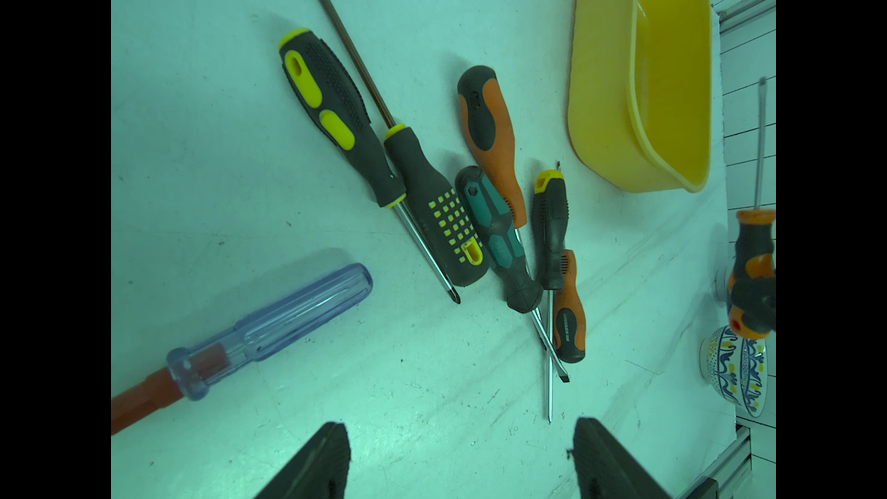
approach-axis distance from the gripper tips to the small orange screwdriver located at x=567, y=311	138 mm
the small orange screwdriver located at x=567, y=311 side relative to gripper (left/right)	Right
